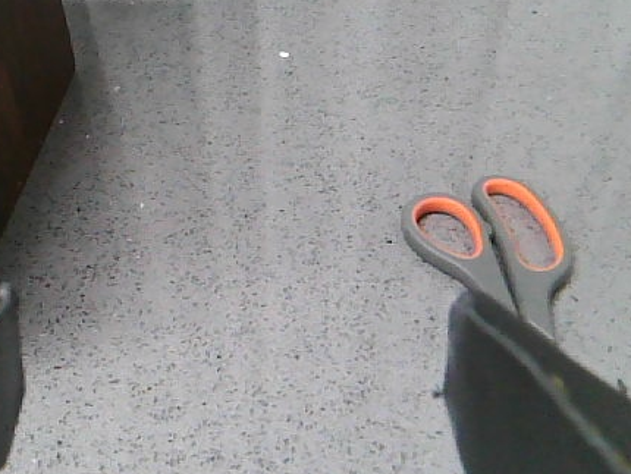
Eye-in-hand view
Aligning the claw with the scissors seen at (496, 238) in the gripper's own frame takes 12.9 centimetres to the right and 10.0 centimetres down.
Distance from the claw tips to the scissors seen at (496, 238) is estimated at 27.5 centimetres.
